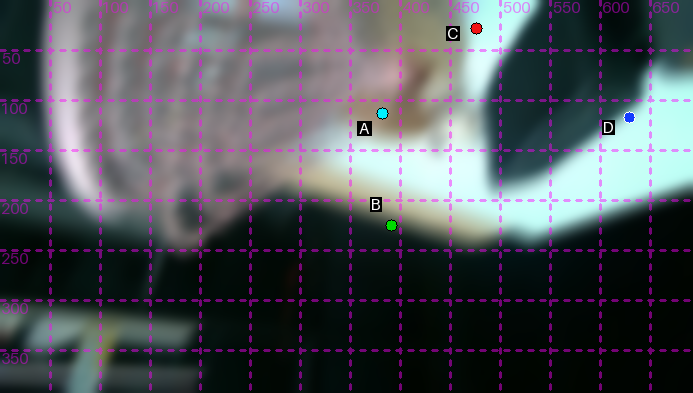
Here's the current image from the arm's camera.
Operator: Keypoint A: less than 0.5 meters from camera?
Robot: Yes.
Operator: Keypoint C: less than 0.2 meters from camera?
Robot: No.
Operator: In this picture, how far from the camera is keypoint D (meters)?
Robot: 0.32 meters.
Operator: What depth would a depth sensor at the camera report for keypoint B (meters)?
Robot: 1.55 meters.
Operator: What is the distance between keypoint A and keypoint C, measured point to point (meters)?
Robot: 0.09 meters.
